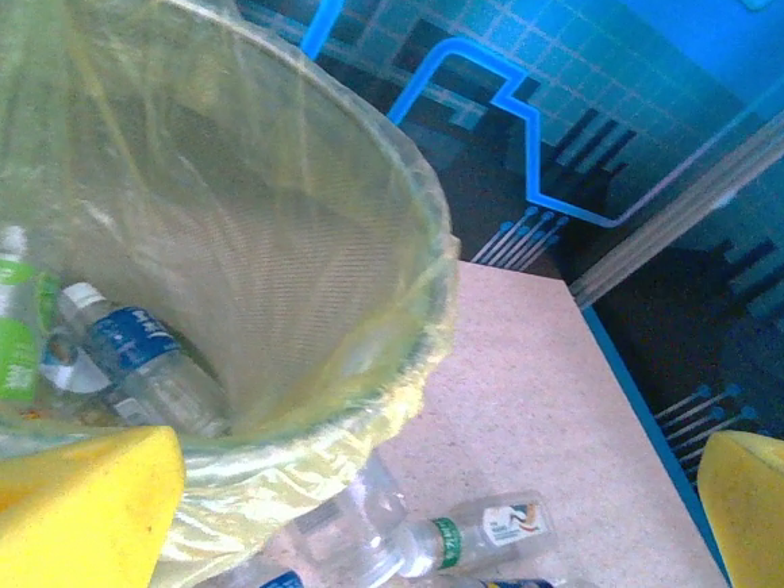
Once the photo is flipped top to bottom, which side of the frame holds the bottle at (139, 357), right or left?
(A) right
(B) left
Answer: B
Is the claim 'the bin at (208, 181) is not on the left side of the photo' correct?
(A) yes
(B) no
Answer: B
Would the bottle at (139, 357) appear on the left or right if this photo were shown unmirrored?
(A) left
(B) right
Answer: A
